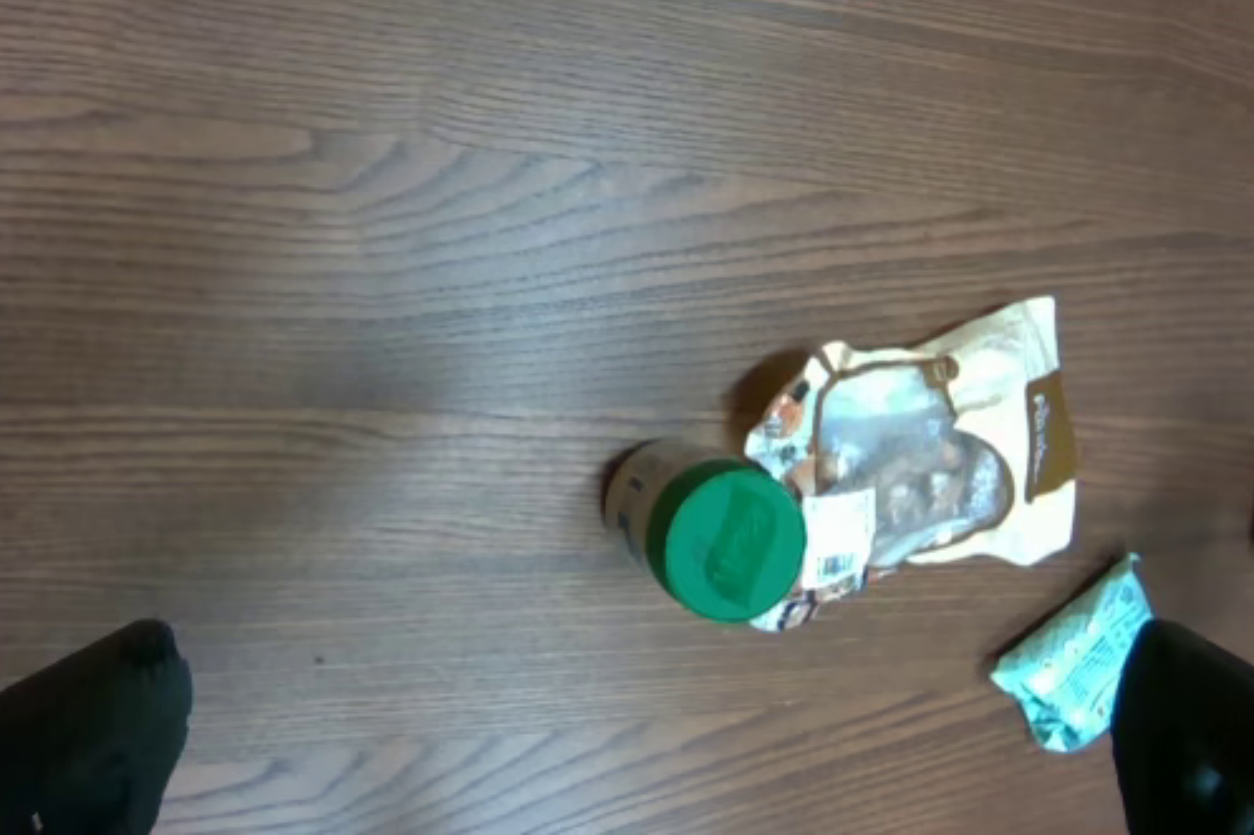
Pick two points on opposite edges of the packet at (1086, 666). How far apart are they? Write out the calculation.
Physical size ≈ 9.9 cm
Edge pixels: (1028, 715), (1149, 616)
Size in the image = √((1149 - 1028)² + (715 - 616)²) = 156 px
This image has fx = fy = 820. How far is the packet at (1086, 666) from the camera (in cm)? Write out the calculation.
Distance = focal length × physical size / size in the image = 820 × 9.9 / 156 = 52.0 cm
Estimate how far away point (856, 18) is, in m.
0.430
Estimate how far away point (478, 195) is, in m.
0.379
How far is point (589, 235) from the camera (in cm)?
39.6
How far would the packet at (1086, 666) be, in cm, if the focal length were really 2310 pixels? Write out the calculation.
Distance = focal length × physical size / size in the image = 2310 × 9.9 / 156 = 146.6 cm
